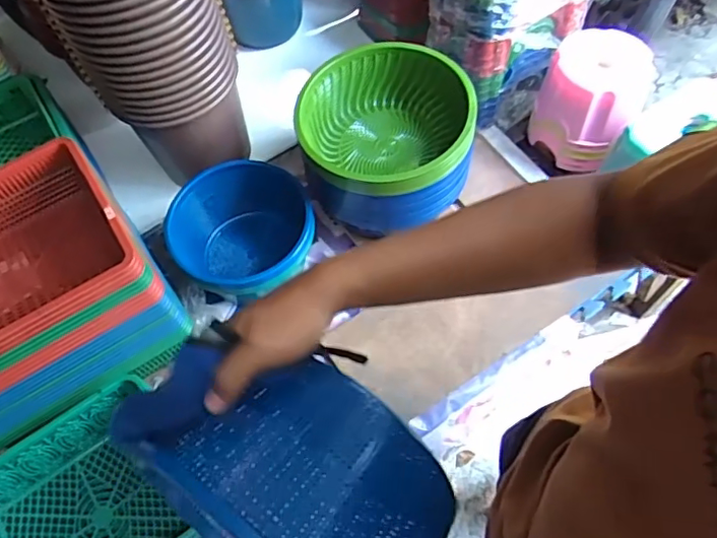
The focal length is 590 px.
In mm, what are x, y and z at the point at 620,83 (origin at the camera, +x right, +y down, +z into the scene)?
(498, -353, 1124)

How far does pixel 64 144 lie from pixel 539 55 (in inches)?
36.48

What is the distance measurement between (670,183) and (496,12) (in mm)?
799

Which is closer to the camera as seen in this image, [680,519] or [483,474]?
[680,519]

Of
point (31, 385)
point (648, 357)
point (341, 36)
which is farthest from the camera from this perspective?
point (341, 36)

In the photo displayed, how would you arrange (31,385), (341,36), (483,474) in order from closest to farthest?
1. (31,385)
2. (483,474)
3. (341,36)

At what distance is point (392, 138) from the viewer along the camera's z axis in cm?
114.7

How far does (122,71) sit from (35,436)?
0.593m

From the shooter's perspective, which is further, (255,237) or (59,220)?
(255,237)

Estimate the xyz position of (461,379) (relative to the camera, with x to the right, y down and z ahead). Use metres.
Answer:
(0.183, 0.196, 1.050)

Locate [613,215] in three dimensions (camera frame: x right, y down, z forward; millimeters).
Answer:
(184, -38, 424)

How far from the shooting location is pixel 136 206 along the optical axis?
119.9 centimetres

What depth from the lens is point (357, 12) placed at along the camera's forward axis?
1520mm

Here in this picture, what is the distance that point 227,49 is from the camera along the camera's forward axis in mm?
1043

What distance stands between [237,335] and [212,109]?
0.790 meters

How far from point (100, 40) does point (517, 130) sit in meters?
0.868

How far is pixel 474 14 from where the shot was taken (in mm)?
1075

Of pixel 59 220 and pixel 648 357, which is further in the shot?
pixel 59 220

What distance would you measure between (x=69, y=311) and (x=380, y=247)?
0.566 m

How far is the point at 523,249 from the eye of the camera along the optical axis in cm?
45.4

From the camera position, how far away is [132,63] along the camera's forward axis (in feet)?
3.135

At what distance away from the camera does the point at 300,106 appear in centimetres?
107.6

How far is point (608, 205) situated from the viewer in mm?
426
